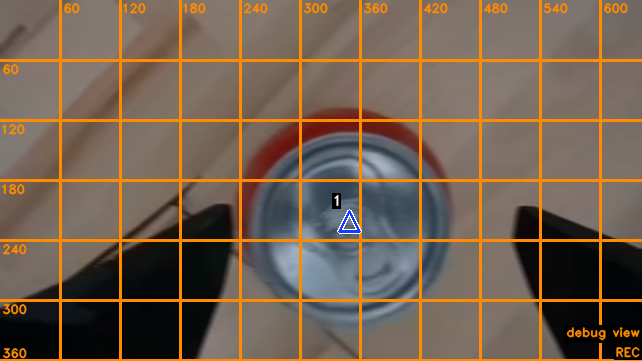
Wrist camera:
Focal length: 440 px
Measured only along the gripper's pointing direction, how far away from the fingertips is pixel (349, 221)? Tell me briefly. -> Roughly 0.8 centimetres.
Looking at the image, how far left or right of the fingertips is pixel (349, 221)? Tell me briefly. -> It's 0.7 centimetres to the left.
